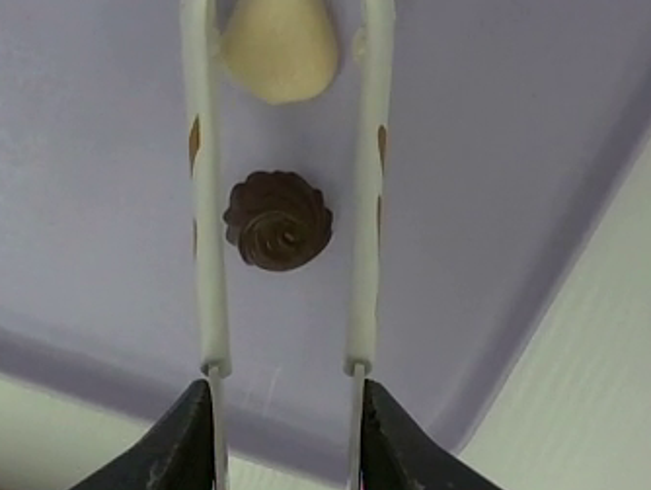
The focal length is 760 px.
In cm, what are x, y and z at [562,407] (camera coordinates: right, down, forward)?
(7.7, 5.3, 24.9)

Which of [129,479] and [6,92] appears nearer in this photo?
[129,479]

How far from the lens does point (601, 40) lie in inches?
8.26

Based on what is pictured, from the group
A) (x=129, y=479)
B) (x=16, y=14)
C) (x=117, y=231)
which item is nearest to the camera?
(x=129, y=479)

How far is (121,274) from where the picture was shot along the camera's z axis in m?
0.220

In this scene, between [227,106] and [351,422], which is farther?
[351,422]

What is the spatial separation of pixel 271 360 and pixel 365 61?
9.2 centimetres

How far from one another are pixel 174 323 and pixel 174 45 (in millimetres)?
80

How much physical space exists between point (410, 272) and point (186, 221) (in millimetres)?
67

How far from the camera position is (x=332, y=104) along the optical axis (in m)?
0.209

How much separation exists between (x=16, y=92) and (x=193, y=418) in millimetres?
121

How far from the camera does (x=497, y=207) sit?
223 millimetres

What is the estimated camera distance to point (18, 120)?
0.666 feet

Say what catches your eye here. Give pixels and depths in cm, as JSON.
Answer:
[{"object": "purple tray", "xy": [611, 51], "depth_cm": 21.1}, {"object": "dark swirl chocolate", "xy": [277, 219], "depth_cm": 20.3}, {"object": "cream chocolate", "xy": [275, 32], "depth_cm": 18.6}]

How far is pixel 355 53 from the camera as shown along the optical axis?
205 mm

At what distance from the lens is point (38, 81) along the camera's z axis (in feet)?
0.657

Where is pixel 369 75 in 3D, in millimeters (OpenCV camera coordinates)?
(11, -45, 206)

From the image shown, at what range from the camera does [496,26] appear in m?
0.206
